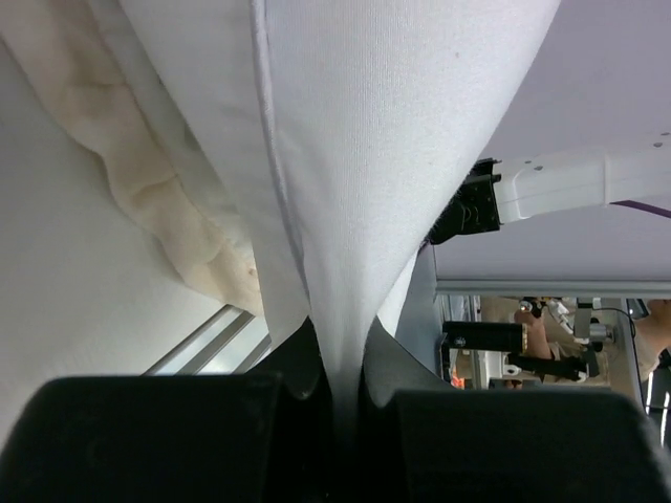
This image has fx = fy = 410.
Roughly how far is the point at (x=55, y=321) from the point at (x=67, y=16) in the actual scene? 4.9in
For this image, is the camera closer to the point at (x=583, y=377) or not, when compared with the point at (x=67, y=16)? Reply YES or NO. NO
Estimate the distance between the camera and the point at (x=67, y=124). 6.6in
how much farther is the point at (x=447, y=314) compared to the point at (x=55, y=321) 33.7in
Say how far the point at (x=447, y=314) is from the point at (x=67, y=124). 37.6in
By how much does the camera's distance to the point at (x=177, y=191) exceed its distance to the point at (x=394, y=134)? 5.5in
From the point at (x=583, y=377), how far is the point at (x=177, y=191)? 59.3in
